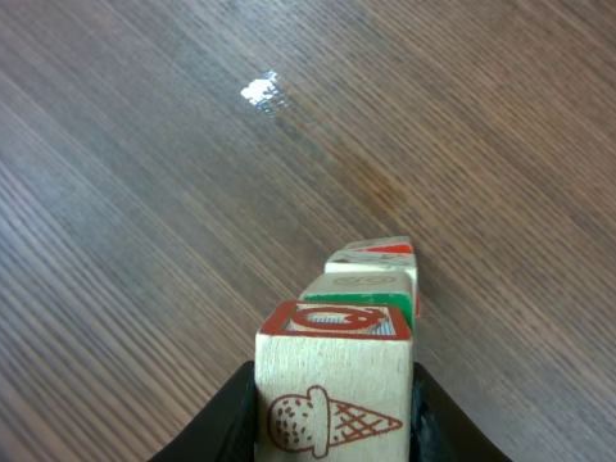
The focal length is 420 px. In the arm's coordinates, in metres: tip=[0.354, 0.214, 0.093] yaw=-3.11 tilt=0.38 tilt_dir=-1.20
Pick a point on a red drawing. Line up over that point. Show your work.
Red drawing: pixel (316, 422)
Going straight down, the gripper lands at: (332, 382)
Error right in the picture ≈ 0.000 m
Error up in the picture ≈ -0.001 m
Picture right, in the arm's axes = (cos(yaw), sin(yaw)) = (cos(-3.11), sin(-3.11)) = (-1.000, -0.032)
Picture up, in the arm's axes = (-sin(yaw), cos(yaw)) = (0.032, -1.000)
Move = error right × picture right + error up × picture up = 0.000 × (-1.000, -0.032) + (-0.001) × (0.032, -1.000) = (0.000, 0.001) m
Goal = tip + move = (0.354, 0.214) + (0.000, 0.001) = (0.354, 0.215) m
Length of the move = √(0.000² + 0.001²) = 0.001 m
Lined up before the move (within 0.02 m)? 0.001 < 0.02, so yes
